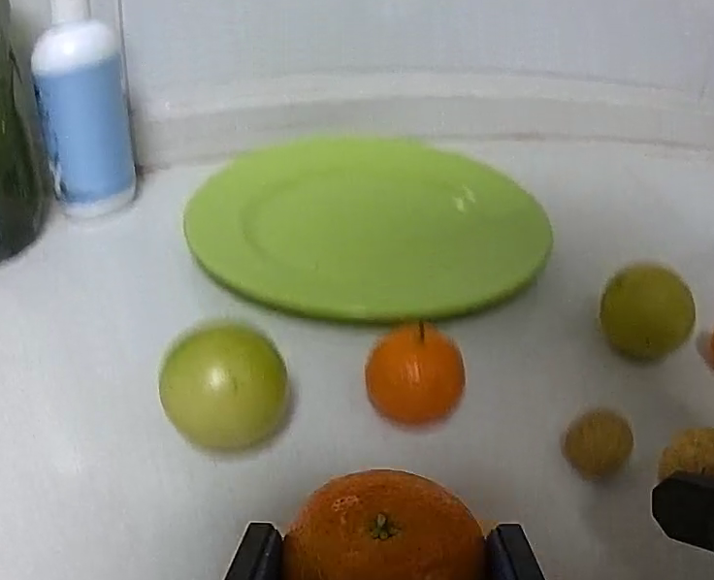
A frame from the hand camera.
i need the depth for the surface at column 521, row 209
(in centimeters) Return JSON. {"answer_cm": 37.2}
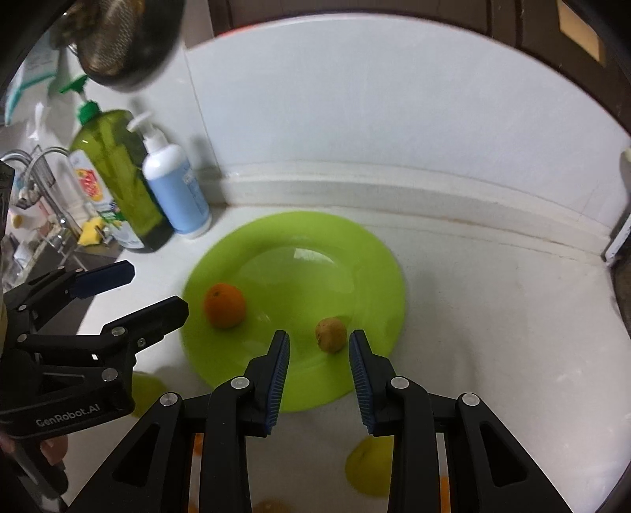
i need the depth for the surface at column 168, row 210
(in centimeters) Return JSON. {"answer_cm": 26.3}
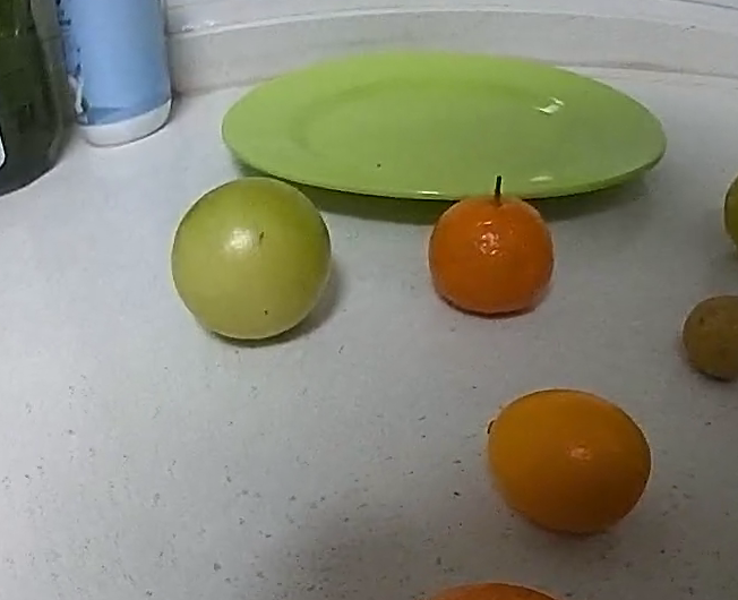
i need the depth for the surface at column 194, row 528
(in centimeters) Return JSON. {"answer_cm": 16.2}
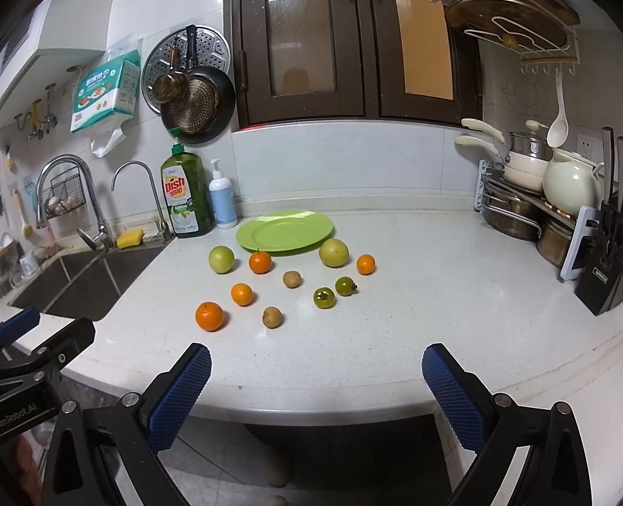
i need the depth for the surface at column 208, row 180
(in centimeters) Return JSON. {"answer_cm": 68.5}
